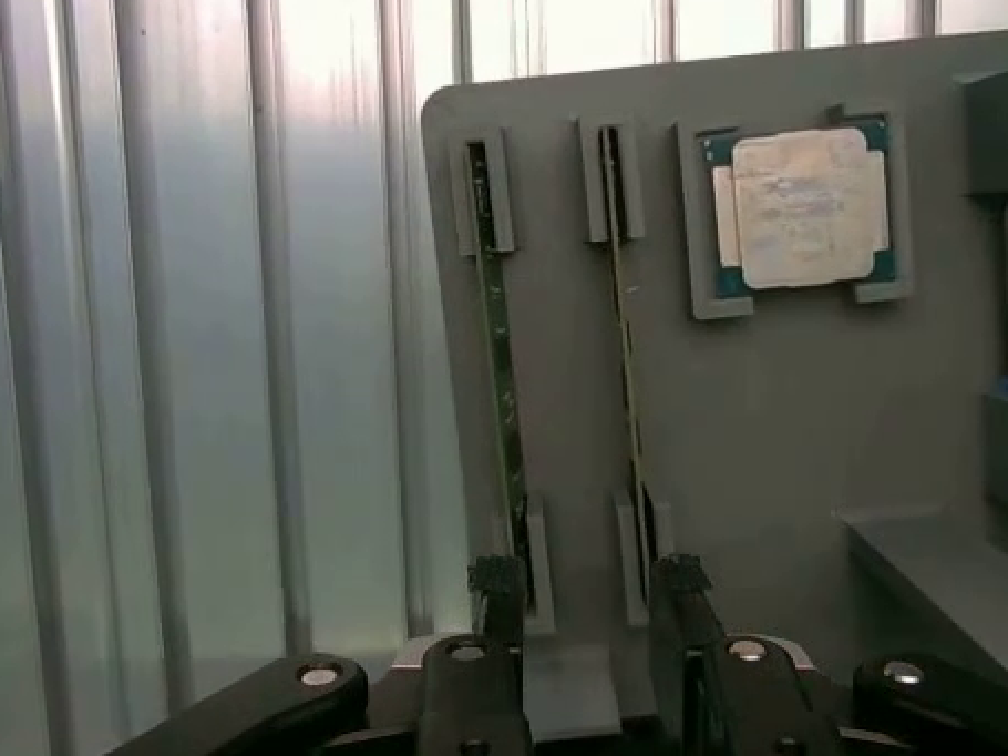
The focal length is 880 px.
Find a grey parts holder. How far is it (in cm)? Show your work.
Position in the image: (805, 413)
Edge pixels: (763, 57), (825, 665)
Size in pixels = sqrt((825 - 763)^2 + (665 - 57)^2) = 611 px
Real size: about 18.9 cm
Depth = focal length * real size / size in pixels = 880 * 18.9 / 611 = 27.2 cm
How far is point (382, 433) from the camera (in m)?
0.273
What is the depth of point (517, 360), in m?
0.263
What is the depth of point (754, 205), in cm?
24.7
